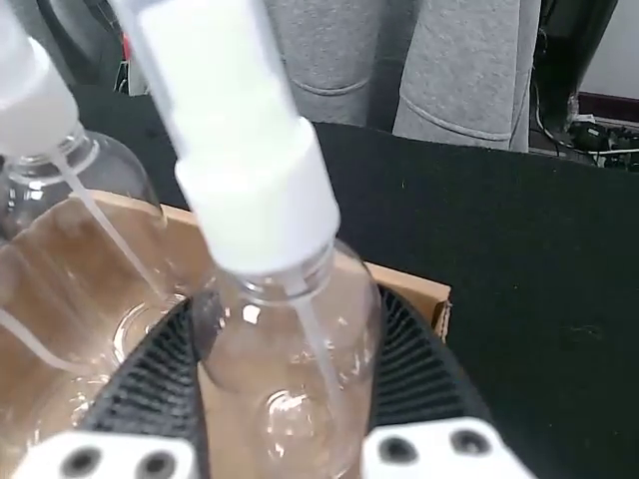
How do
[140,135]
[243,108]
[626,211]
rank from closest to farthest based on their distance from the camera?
1. [243,108]
2. [626,211]
3. [140,135]

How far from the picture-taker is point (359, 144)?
28.6 centimetres

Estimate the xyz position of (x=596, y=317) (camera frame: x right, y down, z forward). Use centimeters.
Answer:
(12.0, 3.5, 19.3)

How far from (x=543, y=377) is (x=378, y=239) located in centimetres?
9.5

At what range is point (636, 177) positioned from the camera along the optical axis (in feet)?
0.810

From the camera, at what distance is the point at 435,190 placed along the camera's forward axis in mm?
253

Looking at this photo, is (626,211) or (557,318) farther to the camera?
(626,211)

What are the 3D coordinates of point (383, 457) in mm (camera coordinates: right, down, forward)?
(12, 37, 76)

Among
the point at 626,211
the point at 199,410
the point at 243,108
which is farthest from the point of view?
the point at 626,211

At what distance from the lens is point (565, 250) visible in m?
0.218

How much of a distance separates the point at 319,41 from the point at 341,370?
370 millimetres

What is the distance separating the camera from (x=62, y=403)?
0.581ft

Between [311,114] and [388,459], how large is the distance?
0.418 meters

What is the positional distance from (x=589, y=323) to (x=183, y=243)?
17.2cm

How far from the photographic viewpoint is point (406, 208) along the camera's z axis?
0.246 meters

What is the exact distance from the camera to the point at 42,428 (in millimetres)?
171

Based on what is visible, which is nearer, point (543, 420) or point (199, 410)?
point (199, 410)

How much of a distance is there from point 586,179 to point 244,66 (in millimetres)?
244

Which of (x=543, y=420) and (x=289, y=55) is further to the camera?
(x=289, y=55)

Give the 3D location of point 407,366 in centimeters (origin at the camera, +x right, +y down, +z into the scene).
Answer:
(2.0, 2.8, 9.7)

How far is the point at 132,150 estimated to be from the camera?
291mm

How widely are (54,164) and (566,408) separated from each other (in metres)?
0.190

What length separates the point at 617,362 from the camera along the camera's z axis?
17.9 centimetres
